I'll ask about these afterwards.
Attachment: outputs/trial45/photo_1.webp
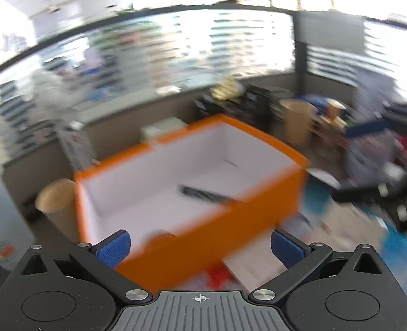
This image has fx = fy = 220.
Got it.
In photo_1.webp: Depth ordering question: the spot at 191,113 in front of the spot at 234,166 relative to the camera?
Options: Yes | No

No

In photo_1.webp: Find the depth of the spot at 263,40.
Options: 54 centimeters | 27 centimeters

54 centimeters

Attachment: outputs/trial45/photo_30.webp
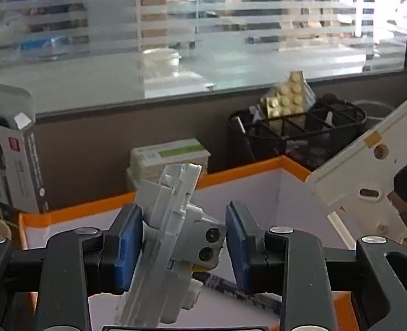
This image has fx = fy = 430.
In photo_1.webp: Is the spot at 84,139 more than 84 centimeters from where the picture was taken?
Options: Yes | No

No

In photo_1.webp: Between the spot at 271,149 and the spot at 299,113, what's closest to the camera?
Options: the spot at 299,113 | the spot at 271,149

the spot at 271,149

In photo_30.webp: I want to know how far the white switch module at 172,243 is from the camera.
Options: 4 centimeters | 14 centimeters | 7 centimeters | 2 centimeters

14 centimeters

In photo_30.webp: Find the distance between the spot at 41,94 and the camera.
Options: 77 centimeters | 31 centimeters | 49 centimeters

49 centimeters

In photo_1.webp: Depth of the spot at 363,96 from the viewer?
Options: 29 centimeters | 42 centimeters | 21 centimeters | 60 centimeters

29 centimeters

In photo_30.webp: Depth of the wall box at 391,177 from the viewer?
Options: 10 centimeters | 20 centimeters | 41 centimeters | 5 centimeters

20 centimeters

